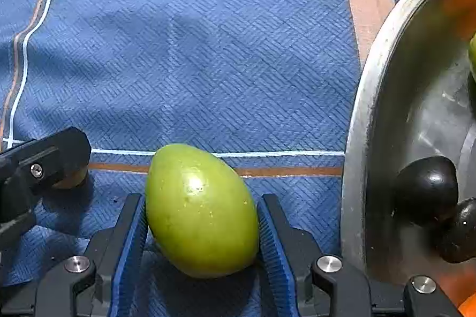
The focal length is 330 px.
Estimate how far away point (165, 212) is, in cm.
10.3
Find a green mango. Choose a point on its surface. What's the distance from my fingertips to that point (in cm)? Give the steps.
Where the fingertips would meet: pixel (201, 209), depth ≈ 12.9 cm
Green mango: pixel (201, 211), depth ≈ 10.0 cm
Ahead = object depth − fingertip depth = 10.0 − 12.9 = -2.9 cm
Right of the fingertips ≈ 0.0 cm
Down from the fingertips ≈ -0.7 cm
Distance = √(ahead² + right² + down²) = √((-2.9)² + 0.0² + (-0.7)²) = 3.0 cm
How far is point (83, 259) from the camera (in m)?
0.078
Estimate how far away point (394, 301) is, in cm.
6.4
